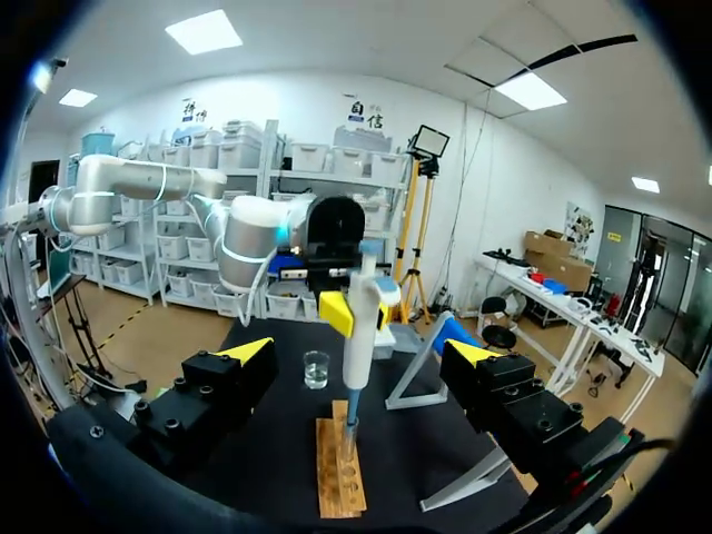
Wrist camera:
Guess how far the spot at (473, 334) is from the lens.
a. 8.96 metres b. 5.68 metres c. 2.29 metres d. 3.61 metres
Answer: c.
What's the camera's distance to the spot at (308, 109)?
a. 2.03 metres b. 3.65 metres
Answer: a.
Is the spot at (314, 79) nearer the camera than the spot at (256, 238), or is it the reverse?
a. the spot at (314, 79) b. the spot at (256, 238)
Answer: b.
Straight-line distance, the spot at (442, 174) to the spot at (396, 75)?
a. 2.62 metres b. 1.24 metres
Answer: b.
distance from camera to the spot at (396, 75)?
a. 0.48 metres b. 1.91 metres c. 3.82 metres d. 0.95 metres
Answer: b.
Which sits further from the lens, the spot at (520, 283) or the spot at (442, 174)?
a. the spot at (520, 283) b. the spot at (442, 174)
Answer: b.
Between the spot at (256, 238) and the spot at (473, 334), what's the distance?
a. 4.97 metres b. 2.54 metres c. 0.67 metres d. 1.30 metres
Answer: b.
